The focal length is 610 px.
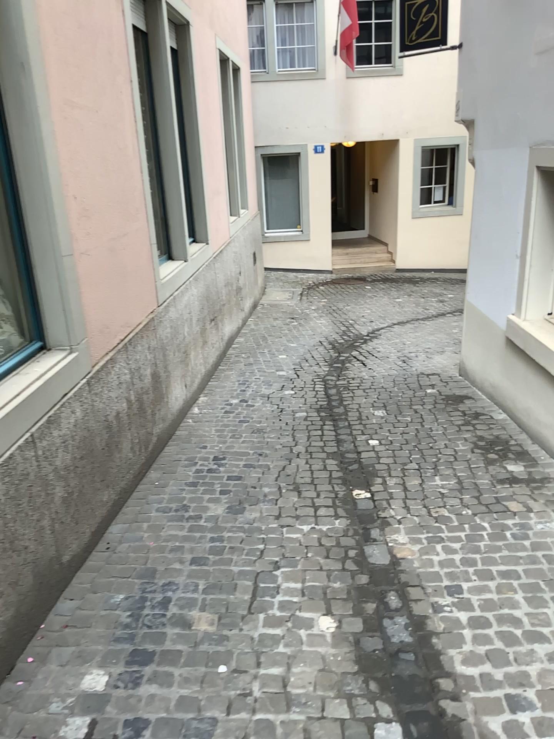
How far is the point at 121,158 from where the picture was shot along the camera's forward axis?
3570 mm

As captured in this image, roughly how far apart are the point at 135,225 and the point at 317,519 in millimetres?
2085

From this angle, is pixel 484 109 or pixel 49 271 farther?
pixel 484 109

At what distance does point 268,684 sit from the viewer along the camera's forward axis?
2.16m

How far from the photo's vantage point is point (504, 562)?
9.20ft

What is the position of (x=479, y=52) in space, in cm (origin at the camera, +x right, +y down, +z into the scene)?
(145, -221, 439)

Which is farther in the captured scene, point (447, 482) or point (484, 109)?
point (484, 109)

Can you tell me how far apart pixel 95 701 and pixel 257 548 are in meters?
1.11

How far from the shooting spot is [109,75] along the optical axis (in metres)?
3.42

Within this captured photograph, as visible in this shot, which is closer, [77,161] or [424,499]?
[77,161]

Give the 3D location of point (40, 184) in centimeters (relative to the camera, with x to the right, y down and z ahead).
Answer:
(-107, -80, 279)

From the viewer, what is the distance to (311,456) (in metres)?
4.17

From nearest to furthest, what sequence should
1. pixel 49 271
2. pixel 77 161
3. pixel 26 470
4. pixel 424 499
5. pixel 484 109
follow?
pixel 26 470 → pixel 49 271 → pixel 77 161 → pixel 424 499 → pixel 484 109

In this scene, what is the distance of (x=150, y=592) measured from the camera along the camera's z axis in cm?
270

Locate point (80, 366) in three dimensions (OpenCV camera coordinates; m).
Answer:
(-0.94, 0.03, 2.96)

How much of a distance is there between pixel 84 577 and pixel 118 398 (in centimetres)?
107

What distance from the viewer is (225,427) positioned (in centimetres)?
475

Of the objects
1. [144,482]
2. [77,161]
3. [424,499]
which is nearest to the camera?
[77,161]

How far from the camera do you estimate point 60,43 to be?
3002mm

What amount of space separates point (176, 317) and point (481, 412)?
251cm

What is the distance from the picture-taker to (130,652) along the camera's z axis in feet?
7.64

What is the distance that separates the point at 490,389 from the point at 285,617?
2.99 metres

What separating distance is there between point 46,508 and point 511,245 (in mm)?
3615
